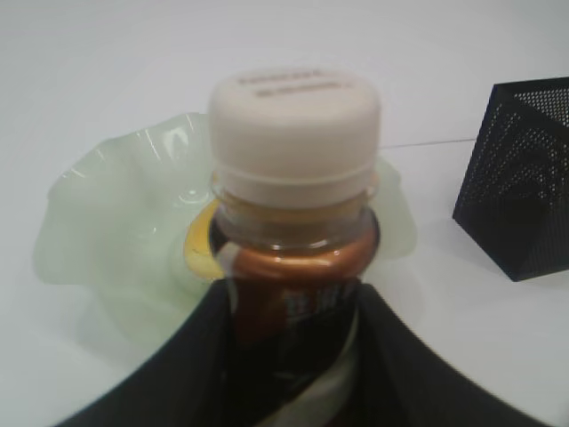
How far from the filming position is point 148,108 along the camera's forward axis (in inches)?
18.83

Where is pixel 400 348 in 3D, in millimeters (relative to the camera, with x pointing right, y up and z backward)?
(22, -29, -84)

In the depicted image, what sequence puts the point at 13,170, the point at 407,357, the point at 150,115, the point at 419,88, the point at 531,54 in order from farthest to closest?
the point at 531,54
the point at 419,88
the point at 150,115
the point at 13,170
the point at 407,357

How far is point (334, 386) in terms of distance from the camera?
0.093m

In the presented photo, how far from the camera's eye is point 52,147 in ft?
1.330

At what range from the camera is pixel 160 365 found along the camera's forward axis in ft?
0.258

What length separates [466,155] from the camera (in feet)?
1.344

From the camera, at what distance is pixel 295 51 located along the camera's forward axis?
643 mm

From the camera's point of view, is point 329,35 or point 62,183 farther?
point 329,35

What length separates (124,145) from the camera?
30.6 cm

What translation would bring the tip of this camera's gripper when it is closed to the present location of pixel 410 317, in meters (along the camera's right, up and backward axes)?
(0.070, -0.037, -0.136)

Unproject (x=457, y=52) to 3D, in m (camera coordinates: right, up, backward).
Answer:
(0.254, 0.217, -0.652)

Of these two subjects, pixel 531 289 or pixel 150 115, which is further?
pixel 150 115

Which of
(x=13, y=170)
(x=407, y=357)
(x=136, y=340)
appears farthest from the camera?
(x=13, y=170)

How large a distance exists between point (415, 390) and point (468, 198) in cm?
26.2

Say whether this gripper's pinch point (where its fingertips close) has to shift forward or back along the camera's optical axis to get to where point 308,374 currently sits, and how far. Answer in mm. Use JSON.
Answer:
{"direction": "back", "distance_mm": 30}

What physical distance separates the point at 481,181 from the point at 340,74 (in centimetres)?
32.0

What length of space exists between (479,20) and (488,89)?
0.340 meters

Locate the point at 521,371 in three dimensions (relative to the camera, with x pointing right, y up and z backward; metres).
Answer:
(0.122, -0.089, -0.229)

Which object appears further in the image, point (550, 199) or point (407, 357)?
point (550, 199)

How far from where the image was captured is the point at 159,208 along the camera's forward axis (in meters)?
0.317

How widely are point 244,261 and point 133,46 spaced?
641 millimetres

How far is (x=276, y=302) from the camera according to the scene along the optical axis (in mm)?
82

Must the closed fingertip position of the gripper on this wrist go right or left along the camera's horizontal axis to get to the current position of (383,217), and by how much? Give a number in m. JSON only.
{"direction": "right", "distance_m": 0.056}

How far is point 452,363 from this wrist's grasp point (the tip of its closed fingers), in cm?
15.2

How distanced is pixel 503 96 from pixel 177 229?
0.745 feet

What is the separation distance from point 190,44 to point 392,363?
0.654 m
